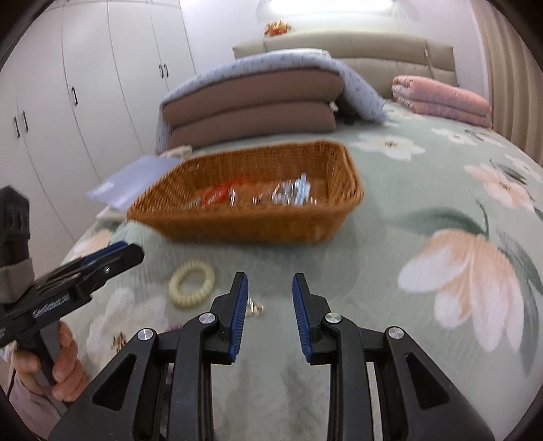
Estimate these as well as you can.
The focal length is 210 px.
So how far away from us is the spot at (x=315, y=260) in this picture?
1. 20.4 centimetres 2. 9.6 centimetres
1.
The spot at (x=150, y=112) is how far from the camera?
1. 49.7 centimetres 2. 120.7 centimetres 3. 77.5 centimetres 4. 31.9 centimetres
2.
Given the spot at (x=186, y=291) and the spot at (x=178, y=172), return the one closer to the camera.
1. the spot at (x=186, y=291) 2. the spot at (x=178, y=172)
1.
How far away does the spot at (x=93, y=248) sit from the point where this was shot?
1. 31.4 centimetres 2. 19.6 centimetres
1.
Would you say the spot at (x=182, y=137) sits under 90 centimetres away from the camera?
1. Yes 2. No
1.
